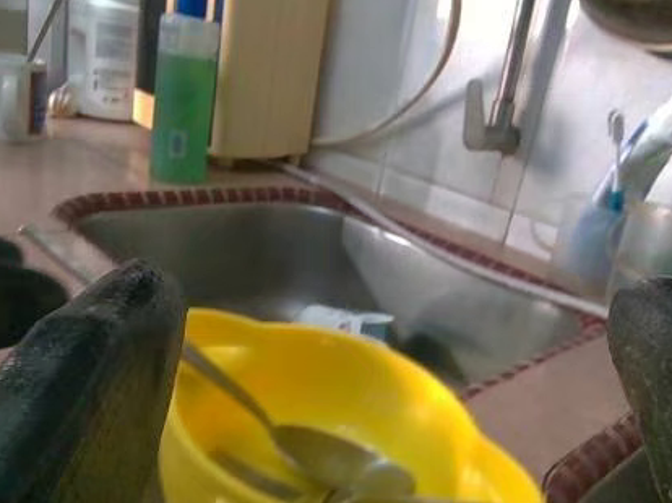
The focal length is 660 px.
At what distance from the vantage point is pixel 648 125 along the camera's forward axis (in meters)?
0.509

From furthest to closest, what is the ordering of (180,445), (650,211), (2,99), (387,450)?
(2,99), (650,211), (387,450), (180,445)

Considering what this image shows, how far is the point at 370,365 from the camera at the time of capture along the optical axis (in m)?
0.262

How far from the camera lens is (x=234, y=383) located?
0.801 ft

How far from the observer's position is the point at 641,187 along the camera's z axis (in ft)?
1.788

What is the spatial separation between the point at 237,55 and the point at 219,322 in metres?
0.546

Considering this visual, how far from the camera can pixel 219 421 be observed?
0.772 ft

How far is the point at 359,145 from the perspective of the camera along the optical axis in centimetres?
83.5

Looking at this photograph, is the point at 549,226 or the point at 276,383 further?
the point at 549,226

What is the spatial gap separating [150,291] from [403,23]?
29.16 inches

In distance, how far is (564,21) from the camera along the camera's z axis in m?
0.630

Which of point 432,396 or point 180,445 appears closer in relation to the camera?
point 180,445

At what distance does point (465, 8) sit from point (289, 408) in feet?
1.893

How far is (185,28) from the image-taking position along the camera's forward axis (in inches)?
25.92

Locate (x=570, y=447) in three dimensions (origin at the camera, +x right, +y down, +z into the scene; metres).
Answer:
(0.120, 0.100, 0.331)

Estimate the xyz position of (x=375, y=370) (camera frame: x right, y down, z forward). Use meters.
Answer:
(0.016, 0.047, 0.261)

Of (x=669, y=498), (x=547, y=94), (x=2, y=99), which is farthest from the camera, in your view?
(x=2, y=99)

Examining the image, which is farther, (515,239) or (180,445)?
(515,239)

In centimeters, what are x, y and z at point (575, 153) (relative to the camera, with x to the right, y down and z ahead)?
(23.3, -9.6, 63.5)

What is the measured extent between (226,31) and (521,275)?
41.0 cm

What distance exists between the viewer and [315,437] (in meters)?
0.253

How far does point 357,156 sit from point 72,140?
1.174 feet

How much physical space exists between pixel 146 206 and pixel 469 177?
0.345m
